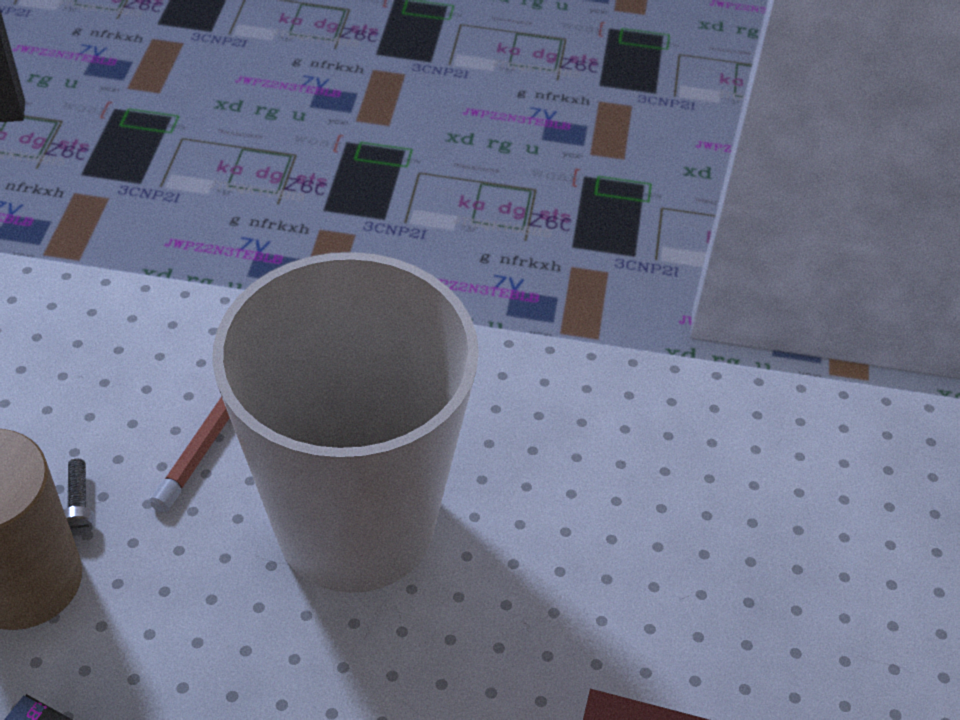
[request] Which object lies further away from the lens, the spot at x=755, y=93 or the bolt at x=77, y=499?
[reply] That's the spot at x=755, y=93.
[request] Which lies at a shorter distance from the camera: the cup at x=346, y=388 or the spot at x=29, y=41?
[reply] It looks like the cup at x=346, y=388 is nearer.
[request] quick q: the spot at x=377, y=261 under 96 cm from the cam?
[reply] yes
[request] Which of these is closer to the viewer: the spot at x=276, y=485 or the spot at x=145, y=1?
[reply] The spot at x=276, y=485 is nearer.
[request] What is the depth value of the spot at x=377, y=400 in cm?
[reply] I'd estimate 45.8 cm.
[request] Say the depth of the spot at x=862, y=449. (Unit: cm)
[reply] Around 49.6 cm.
